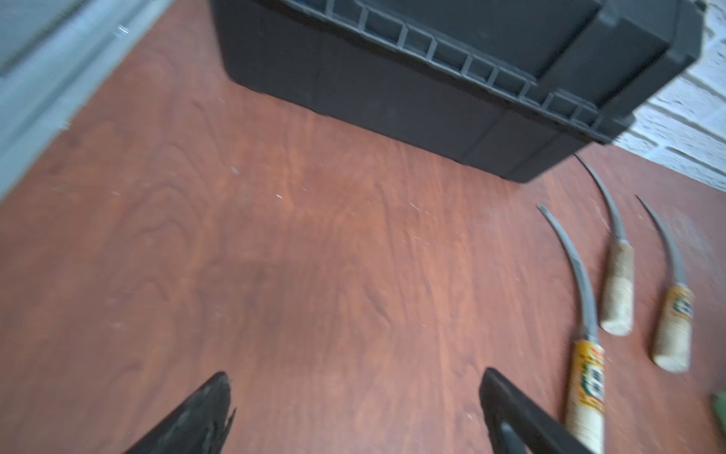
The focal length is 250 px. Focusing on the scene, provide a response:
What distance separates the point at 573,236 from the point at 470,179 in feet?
0.52

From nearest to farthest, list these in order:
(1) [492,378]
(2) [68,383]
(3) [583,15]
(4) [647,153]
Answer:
(1) [492,378], (2) [68,383], (3) [583,15], (4) [647,153]

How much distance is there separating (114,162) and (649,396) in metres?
0.56

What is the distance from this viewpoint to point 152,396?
160 millimetres

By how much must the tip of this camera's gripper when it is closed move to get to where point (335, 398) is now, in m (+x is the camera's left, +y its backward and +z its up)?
(0.016, -0.093, -0.063)

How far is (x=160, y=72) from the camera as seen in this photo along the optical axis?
0.869 ft

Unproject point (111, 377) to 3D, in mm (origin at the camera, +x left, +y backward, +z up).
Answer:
(153, -159, -83)

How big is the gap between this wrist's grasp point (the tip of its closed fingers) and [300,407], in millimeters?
114

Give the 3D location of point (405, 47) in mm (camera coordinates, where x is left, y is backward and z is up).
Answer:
(-40, -211, 145)

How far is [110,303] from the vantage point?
0.570 feet

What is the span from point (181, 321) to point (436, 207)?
25.8 centimetres

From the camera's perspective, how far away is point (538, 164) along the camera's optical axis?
324 millimetres

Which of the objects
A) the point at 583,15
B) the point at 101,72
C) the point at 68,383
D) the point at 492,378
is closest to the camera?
the point at 492,378

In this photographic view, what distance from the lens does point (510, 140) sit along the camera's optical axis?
29.6cm

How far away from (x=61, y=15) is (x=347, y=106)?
0.908 feet

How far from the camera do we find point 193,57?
0.28 meters

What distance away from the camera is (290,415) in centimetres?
17.7

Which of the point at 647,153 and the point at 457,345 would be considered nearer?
the point at 457,345

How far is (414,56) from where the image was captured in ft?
0.70

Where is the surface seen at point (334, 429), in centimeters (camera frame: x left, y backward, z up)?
(1.6, -18.1, -13.0)

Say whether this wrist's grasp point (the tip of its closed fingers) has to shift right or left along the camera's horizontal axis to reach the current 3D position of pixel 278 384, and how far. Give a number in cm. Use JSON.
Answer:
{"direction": "left", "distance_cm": 5.7}

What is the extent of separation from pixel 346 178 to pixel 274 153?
7.6 cm

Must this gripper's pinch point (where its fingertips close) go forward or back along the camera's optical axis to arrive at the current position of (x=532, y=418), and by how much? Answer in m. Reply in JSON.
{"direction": "back", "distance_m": 0.026}

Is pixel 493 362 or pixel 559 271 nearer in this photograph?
pixel 493 362

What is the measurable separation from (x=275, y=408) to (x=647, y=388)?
38.8 centimetres

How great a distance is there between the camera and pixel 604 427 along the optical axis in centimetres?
24.3

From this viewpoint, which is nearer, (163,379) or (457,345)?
(163,379)
